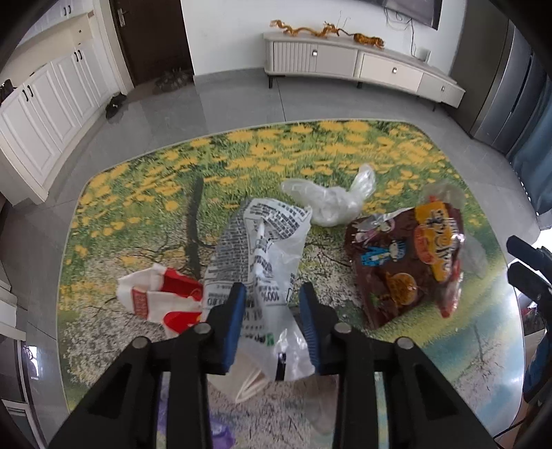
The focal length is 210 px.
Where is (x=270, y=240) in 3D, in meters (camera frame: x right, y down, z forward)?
(-0.002, 0.005, 0.138)

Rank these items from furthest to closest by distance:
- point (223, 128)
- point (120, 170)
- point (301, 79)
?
1. point (301, 79)
2. point (223, 128)
3. point (120, 170)

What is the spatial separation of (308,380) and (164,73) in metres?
2.342

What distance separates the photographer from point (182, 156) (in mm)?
244

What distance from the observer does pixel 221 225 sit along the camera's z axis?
0.193 m

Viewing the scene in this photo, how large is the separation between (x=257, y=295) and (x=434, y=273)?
122 millimetres

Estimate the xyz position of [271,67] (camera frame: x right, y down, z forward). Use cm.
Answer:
(-1.2, -110.7, 110.4)

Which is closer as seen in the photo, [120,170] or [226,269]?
[226,269]

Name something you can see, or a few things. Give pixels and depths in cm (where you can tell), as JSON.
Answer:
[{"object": "brown snack packet", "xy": [407, 263], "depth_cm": 13.5}, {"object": "red-white wrapper", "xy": [162, 297], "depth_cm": 12.9}, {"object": "white printed bag", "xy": [262, 256], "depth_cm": 12.9}, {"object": "clear bag", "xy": [331, 199]}]

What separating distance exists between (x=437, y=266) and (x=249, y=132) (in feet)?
0.857

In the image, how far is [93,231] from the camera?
19.3 centimetres

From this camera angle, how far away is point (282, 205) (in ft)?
0.474

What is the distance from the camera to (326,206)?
16.7 cm

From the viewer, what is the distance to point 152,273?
139 millimetres

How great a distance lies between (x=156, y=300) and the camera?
128 mm

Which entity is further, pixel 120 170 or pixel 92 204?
pixel 120 170

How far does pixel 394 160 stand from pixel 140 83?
108.98 inches

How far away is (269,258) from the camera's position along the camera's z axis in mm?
133
